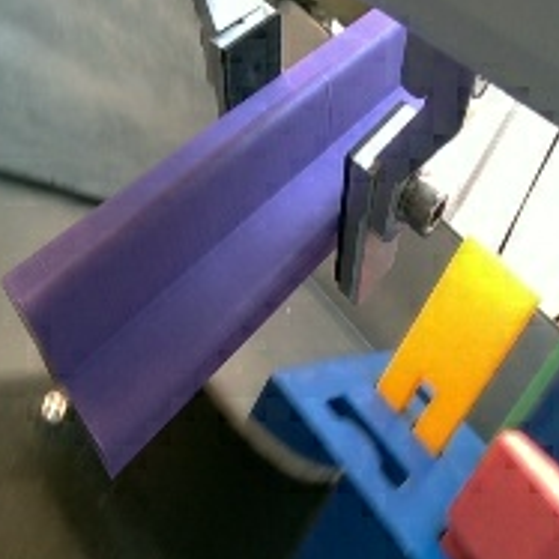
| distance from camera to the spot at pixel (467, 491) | 217 mm |
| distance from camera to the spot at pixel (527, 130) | 622 mm |
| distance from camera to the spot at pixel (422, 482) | 259 mm |
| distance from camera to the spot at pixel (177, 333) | 112 mm |
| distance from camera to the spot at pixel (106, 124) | 386 mm |
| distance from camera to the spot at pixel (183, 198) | 114 mm |
